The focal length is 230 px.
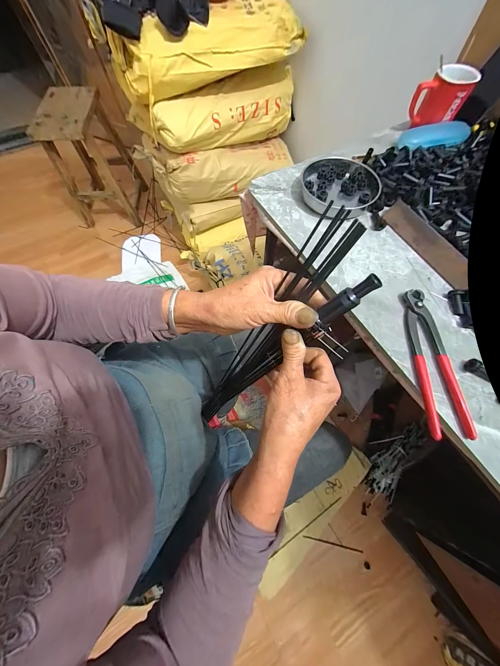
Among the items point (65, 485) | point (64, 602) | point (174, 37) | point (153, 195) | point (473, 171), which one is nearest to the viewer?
point (64, 602)

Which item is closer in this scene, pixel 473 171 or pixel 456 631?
pixel 473 171

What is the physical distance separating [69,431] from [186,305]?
5.64 inches

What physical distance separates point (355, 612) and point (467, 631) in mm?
313

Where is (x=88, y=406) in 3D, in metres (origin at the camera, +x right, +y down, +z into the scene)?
(-0.147, 0.067, 0.206)

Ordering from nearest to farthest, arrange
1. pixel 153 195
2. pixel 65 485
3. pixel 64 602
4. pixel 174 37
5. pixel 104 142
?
pixel 64 602, pixel 65 485, pixel 174 37, pixel 153 195, pixel 104 142

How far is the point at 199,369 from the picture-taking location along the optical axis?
0.469 m

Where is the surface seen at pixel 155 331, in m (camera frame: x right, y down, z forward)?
(-0.110, -0.002, 0.263)

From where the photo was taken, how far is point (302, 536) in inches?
33.21

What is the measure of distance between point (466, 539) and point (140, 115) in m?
1.990

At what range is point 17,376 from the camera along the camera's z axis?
0.167 meters

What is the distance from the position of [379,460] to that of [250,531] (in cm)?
95.4

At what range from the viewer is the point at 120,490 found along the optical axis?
18.9 centimetres

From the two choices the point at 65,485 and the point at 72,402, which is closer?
the point at 65,485

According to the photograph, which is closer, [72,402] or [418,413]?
[72,402]

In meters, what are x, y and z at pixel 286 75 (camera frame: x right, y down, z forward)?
(0.155, -1.086, 0.950)

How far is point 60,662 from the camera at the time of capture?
0.114 m

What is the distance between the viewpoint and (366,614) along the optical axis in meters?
0.786

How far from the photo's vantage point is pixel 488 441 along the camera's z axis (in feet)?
0.889

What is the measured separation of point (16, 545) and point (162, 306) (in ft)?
0.628

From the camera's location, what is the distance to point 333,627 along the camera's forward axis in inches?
30.52

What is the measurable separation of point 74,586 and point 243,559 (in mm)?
118

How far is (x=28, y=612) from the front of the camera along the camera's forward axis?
11.5 cm
